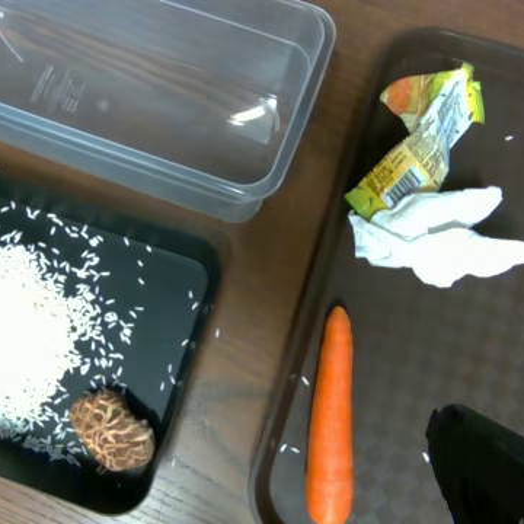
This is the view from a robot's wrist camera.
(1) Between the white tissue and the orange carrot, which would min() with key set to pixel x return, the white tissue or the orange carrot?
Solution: the orange carrot
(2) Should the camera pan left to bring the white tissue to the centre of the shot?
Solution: no
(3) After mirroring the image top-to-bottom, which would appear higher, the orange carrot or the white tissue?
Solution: the orange carrot
